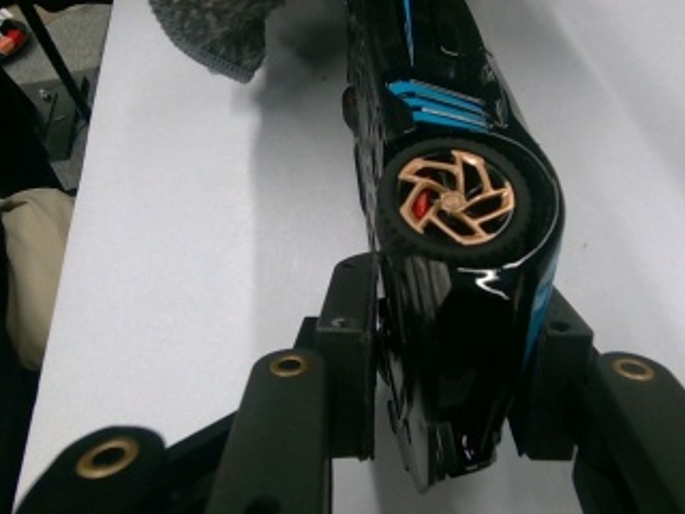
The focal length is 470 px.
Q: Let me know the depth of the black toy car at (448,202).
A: It's roughly 6 cm from the lens.
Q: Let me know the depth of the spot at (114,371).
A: It's roughly 13 cm from the lens.
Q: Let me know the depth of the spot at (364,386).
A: It's roughly 7 cm from the lens.
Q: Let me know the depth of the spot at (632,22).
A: It's roughly 18 cm from the lens.
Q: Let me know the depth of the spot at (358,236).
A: It's roughly 14 cm from the lens.
